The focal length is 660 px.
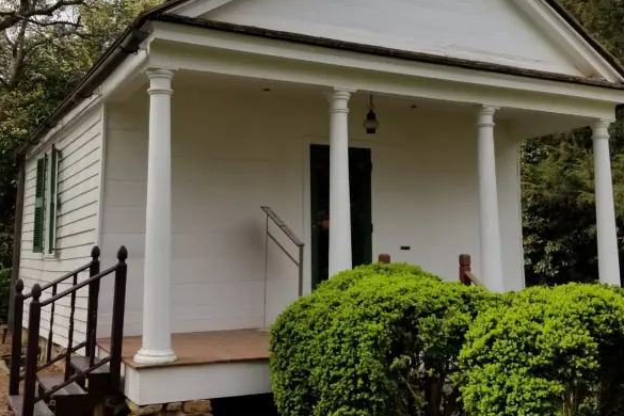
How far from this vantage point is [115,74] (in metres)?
6.74

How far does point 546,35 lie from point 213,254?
5126 mm

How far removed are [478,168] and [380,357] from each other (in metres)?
4.08

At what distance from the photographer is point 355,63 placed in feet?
22.0

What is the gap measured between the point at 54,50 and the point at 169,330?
40.9 feet

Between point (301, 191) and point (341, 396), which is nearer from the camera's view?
point (341, 396)

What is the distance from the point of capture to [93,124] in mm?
7775

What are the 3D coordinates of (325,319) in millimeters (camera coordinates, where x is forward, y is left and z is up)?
(4938, -104, -817)

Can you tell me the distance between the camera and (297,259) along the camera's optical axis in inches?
313

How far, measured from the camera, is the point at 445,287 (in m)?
4.64

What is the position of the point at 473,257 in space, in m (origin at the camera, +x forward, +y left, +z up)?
(9.32, -2.26, -0.69)

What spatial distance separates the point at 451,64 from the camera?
7.21 m

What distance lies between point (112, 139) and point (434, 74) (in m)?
3.59

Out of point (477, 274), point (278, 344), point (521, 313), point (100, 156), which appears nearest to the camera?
point (521, 313)

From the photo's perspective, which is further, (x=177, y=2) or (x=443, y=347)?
(x=177, y=2)

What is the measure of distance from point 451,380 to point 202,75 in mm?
3623

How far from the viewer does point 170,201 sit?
573 centimetres

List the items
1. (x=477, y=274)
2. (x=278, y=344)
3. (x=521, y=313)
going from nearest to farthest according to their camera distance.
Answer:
(x=521, y=313) < (x=278, y=344) < (x=477, y=274)

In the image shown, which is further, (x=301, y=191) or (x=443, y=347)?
(x=301, y=191)

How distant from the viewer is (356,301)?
470cm

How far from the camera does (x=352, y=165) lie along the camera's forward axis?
339 inches

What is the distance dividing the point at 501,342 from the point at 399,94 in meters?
3.87

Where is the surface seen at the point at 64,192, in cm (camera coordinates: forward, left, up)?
(905, 333, 21)
